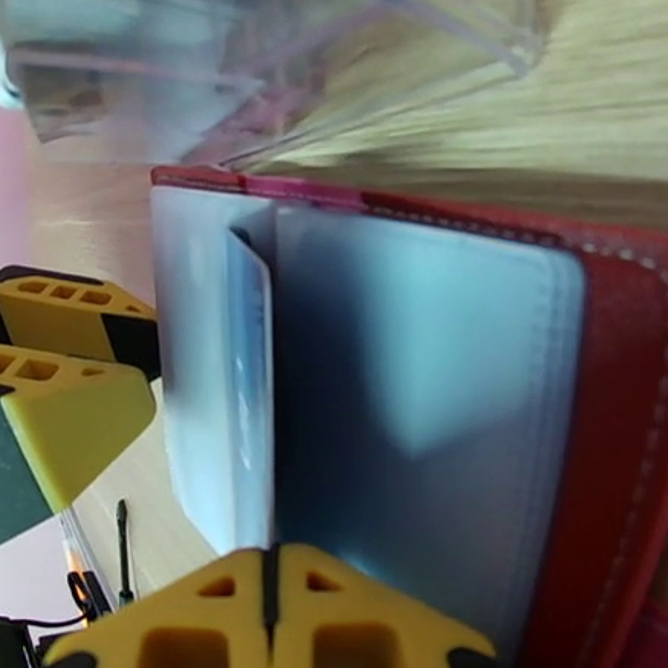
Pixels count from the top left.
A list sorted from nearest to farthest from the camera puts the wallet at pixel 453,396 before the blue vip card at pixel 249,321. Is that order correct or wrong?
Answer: Correct
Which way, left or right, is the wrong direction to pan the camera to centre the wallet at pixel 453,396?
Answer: Left
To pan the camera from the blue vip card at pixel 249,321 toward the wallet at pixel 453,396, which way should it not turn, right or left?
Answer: Left
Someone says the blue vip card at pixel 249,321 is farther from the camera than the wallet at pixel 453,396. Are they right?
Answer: Yes
